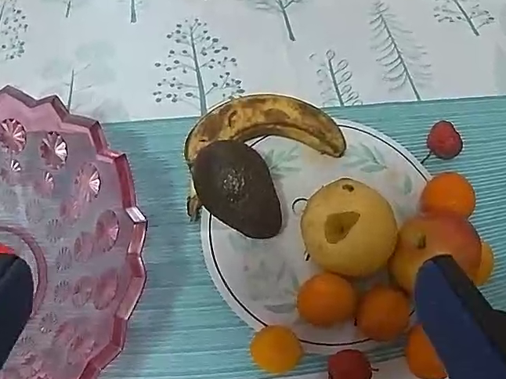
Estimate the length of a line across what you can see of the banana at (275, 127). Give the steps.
True span: about 12.4 cm
Edge pixels: (188, 135), (335, 122)
Span in the image = sqrt((335 - 188)^2 + (135 - 122)^2) = 148 px
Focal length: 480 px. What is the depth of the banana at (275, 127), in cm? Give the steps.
Distance from the camera = focal length * true span / span in the image = 480 * 12.4 / 148 = 40.2 cm
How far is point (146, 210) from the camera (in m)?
0.38
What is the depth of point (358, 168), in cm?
40.1
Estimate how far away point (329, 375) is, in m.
0.28
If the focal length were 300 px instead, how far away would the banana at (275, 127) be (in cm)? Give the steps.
Distance from the camera = focal length * true span / span in the image = 300 * 12.4 / 148 = 25.1 cm
